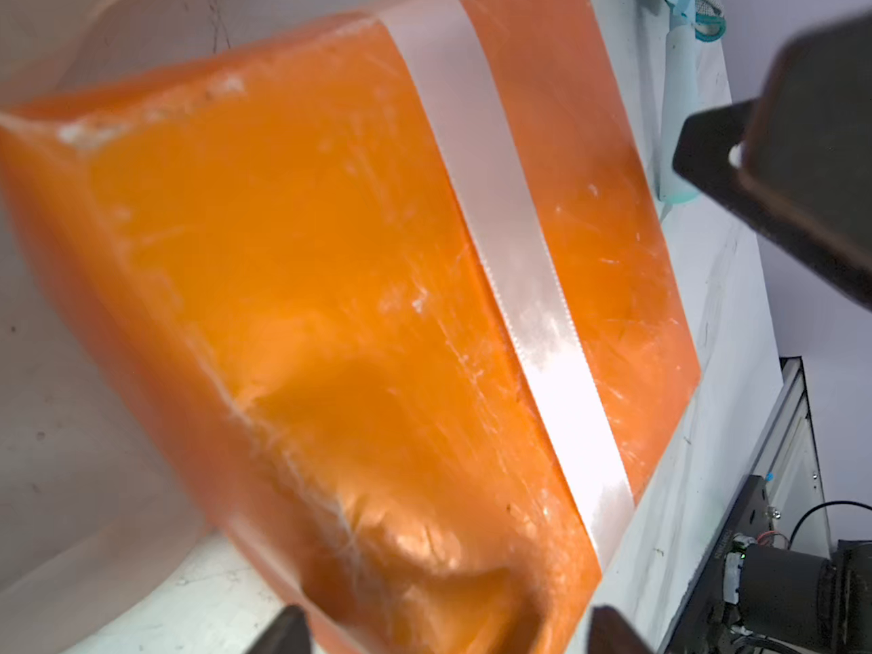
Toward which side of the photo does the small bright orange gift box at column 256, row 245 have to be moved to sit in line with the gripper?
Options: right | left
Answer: right
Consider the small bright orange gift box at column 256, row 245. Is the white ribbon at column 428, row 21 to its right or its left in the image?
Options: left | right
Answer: right
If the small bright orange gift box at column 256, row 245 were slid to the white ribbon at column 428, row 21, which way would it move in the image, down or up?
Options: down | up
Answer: up
